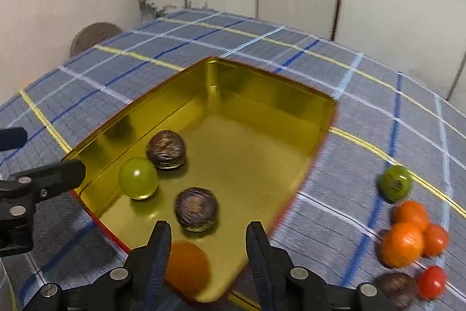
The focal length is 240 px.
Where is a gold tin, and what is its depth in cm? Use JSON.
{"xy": [248, 74], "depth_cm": 27.8}
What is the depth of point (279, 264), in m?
0.082
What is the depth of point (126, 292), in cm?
6.8
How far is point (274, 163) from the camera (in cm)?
23.5
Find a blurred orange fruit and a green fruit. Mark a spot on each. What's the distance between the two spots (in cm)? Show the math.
Blurred orange fruit: at (187, 266), depth ≈ 17.5 cm
Green fruit: at (137, 178), depth ≈ 19.4 cm
Offset across the image ≈ 8.0 cm
Depth offset = 19.4 - 17.5 = 1.9 cm
Straight-line distance = √(offset across the image² + depth offset²) = √(8.0² + 1.9²) = 8.2 cm
